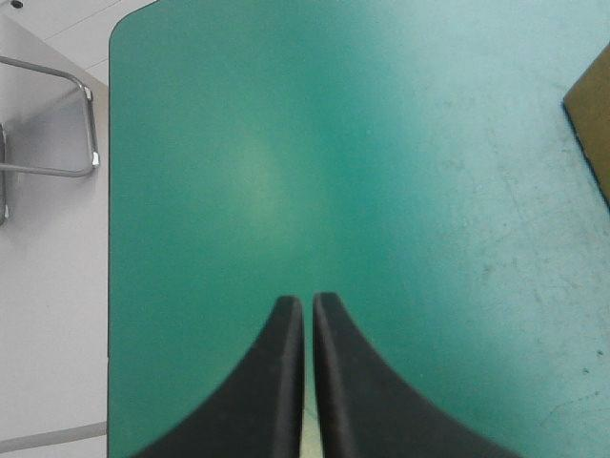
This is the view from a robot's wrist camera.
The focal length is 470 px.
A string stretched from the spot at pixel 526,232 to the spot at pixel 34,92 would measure 177.6 centimetres.
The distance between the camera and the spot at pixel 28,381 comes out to 133.9 centimetres.
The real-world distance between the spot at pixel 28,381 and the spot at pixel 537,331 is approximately 145.9 centimetres.
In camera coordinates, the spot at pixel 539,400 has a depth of 26.4 centimetres.
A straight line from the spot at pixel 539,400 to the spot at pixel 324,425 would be 22.1 centimetres long.
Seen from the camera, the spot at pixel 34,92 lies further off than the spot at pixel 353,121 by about 129.7 centimetres.
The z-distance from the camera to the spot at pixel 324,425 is 9.6 centimetres.
